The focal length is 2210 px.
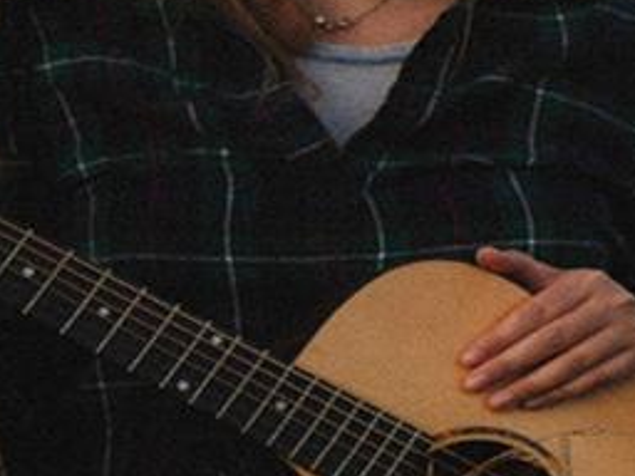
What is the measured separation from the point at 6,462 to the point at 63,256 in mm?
414

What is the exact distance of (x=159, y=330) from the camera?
9.28ft

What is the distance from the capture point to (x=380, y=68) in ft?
10.7

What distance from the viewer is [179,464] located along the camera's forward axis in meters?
3.02

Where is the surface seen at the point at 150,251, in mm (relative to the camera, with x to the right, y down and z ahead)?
(-231, 19, 3049)

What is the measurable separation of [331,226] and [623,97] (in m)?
0.54

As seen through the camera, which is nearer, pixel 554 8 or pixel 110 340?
pixel 110 340

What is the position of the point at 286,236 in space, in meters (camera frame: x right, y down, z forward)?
(-0.04, 0.00, 3.08)

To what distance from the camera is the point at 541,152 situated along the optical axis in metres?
3.23

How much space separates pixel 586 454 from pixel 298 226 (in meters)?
0.54

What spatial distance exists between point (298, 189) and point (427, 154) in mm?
199

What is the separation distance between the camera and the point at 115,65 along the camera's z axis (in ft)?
10.4

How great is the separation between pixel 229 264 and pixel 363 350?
0.29 meters

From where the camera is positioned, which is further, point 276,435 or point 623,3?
point 623,3

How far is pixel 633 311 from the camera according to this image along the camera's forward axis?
289 cm

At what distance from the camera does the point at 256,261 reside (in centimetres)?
306

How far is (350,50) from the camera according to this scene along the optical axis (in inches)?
129

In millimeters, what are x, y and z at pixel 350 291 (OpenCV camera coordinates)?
(45, 72, 2982)

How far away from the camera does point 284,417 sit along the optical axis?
111 inches

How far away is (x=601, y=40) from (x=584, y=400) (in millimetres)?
709
